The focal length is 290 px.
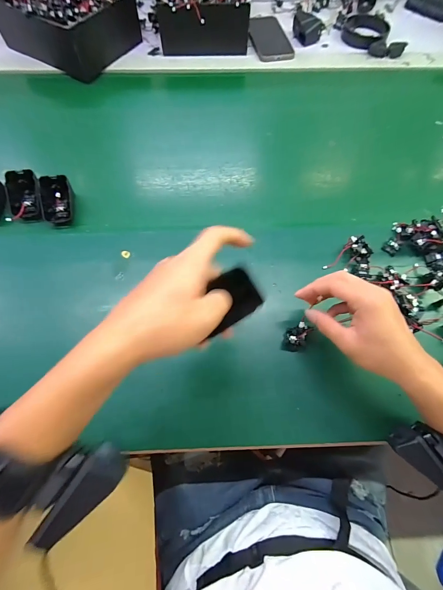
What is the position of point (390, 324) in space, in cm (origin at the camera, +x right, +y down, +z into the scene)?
(16.1, 2.8, 27.5)

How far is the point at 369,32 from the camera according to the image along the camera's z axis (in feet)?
2.040

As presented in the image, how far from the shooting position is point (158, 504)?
44.6cm

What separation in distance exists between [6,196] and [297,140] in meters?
1.152

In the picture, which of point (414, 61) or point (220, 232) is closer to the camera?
point (220, 232)

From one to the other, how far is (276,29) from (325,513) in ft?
3.028

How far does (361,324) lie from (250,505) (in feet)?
0.995

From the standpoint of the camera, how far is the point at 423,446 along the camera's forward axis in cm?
28.5

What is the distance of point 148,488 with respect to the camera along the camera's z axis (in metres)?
0.371

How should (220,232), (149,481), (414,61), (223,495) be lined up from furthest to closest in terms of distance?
1. (414,61)
2. (223,495)
3. (149,481)
4. (220,232)

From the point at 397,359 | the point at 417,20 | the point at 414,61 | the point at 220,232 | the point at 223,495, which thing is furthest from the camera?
the point at 417,20

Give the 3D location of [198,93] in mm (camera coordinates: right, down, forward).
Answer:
(-85, -745, 1061)

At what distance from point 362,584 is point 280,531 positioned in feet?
0.308

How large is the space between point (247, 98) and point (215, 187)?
0.900m

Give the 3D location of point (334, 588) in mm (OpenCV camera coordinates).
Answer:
(113, 294, 288)

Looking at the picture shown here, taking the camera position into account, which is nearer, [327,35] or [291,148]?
[327,35]

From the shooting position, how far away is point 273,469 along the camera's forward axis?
42.7 cm

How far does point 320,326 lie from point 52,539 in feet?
0.945

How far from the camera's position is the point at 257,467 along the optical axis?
1.408 ft

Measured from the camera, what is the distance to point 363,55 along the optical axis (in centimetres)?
62.2

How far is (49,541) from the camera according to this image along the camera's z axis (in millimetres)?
189

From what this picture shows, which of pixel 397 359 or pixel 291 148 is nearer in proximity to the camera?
pixel 397 359

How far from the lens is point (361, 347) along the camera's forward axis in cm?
28.7
